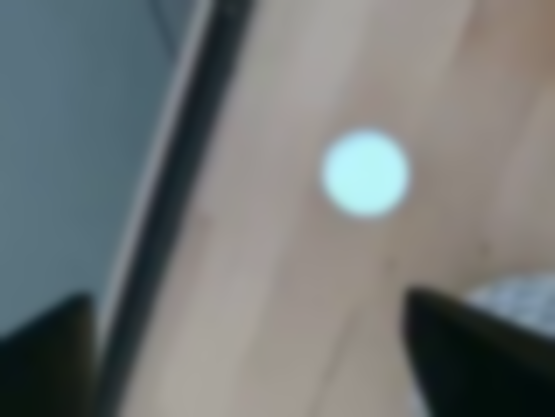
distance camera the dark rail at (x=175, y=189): 32.8cm.
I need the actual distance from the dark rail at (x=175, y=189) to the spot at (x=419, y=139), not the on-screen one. 14.0cm.
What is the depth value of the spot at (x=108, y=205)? 89.9cm.
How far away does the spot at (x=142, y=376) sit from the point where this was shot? 35.8cm.
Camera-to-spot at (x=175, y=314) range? 34.9cm.
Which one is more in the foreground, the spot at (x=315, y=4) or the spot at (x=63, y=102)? The spot at (x=315, y=4).
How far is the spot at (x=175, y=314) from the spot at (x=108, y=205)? 59.5cm.
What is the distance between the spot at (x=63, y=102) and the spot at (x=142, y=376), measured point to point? 65.0cm.
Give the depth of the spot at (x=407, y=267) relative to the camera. 33.0cm.
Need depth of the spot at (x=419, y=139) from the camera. 32.1cm.
